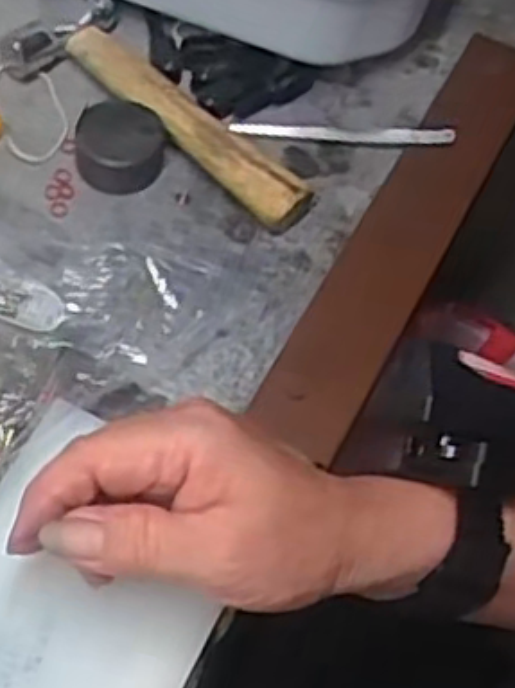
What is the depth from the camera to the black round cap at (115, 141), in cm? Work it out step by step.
Opposite edges: (119, 98), (119, 196)
True size across the line of sight ≈ 4.3 cm
Size in the image = 196 - 98 = 98 px
Focal length ≈ 1050 px
Depth = focal length × true size / size in the image = 1050 × 4.3 / 98 = 46.1 cm
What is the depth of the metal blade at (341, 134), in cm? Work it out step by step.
Opposite edges: (233, 133), (456, 138)
True size across the line of sight ≈ 10.4 cm
Size in the image = √((456 - 233)² + (138 - 133)²) = 223 px
Depth = focal length × true size / size in the image = 1050 × 10.4 / 223 = 49.0 cm
